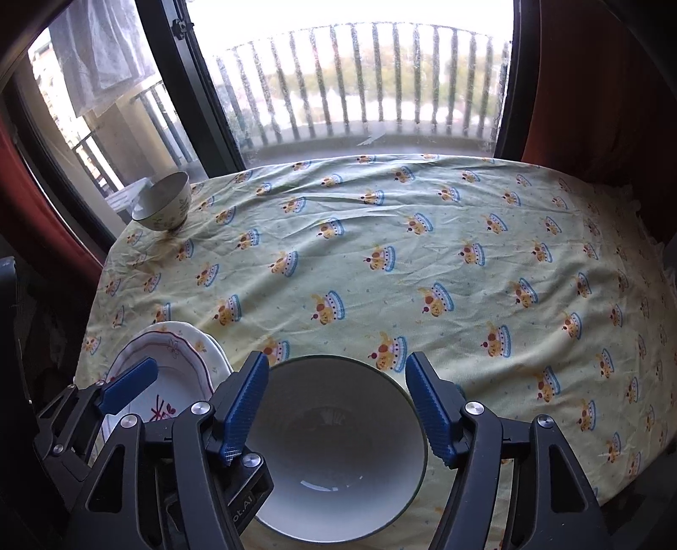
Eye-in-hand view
Which is farther away in this picture, the surface at <163, 141> or the surface at <355, 260>? Reply in plain English.
Probably the surface at <163, 141>.
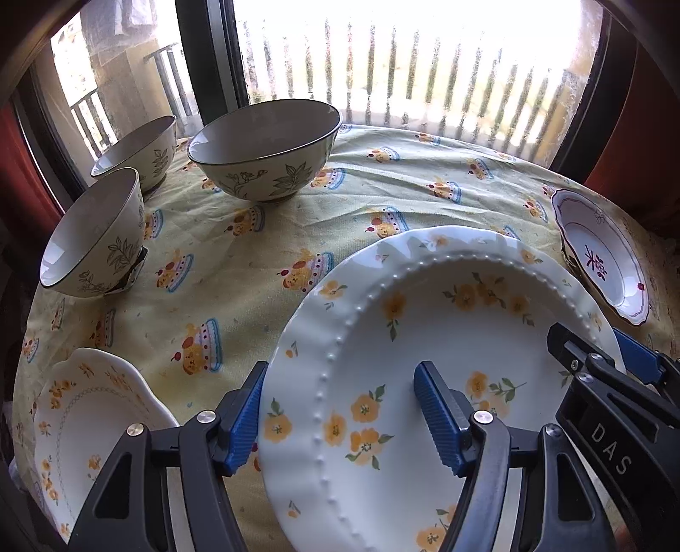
Which is farther away in this picture, the surface at <338, 116> or the surface at <360, 114>? Reply in plain English.
Probably the surface at <360, 114>.
